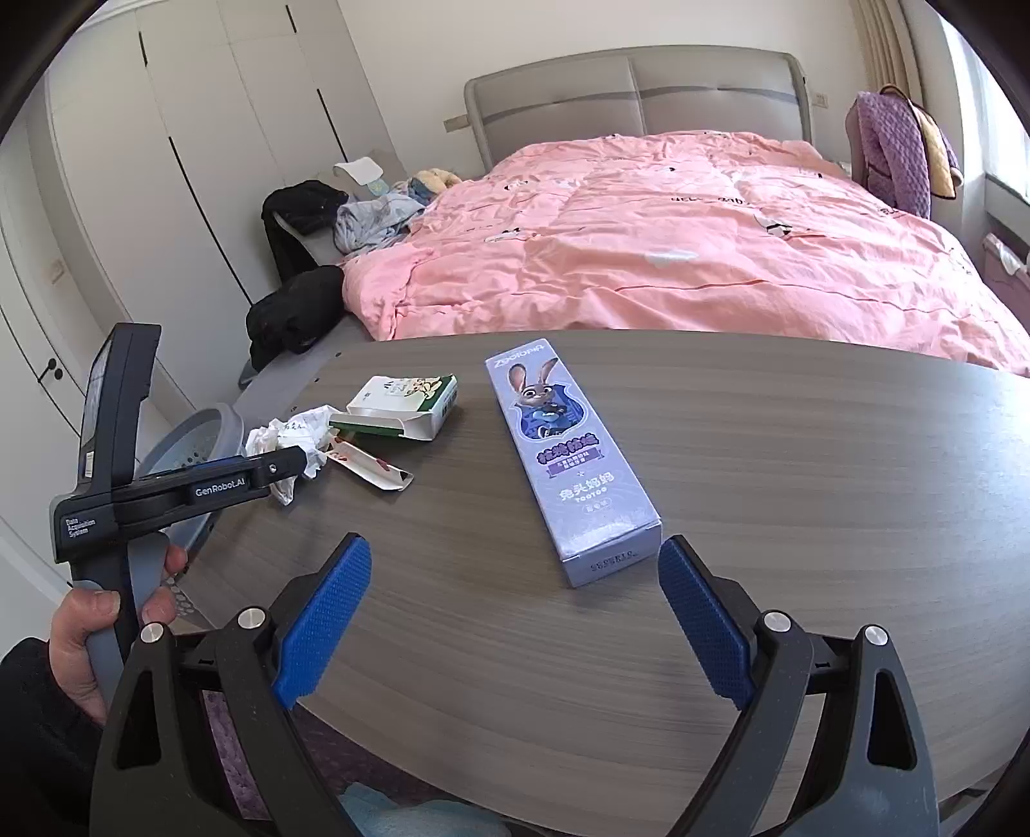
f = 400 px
Along the camera's viewing axis, the lilac box is 152 mm out.
Along the camera's viewing axis, the green-and-white carton is 247 mm out.
The physical width of the lilac box comes out to 42 mm.
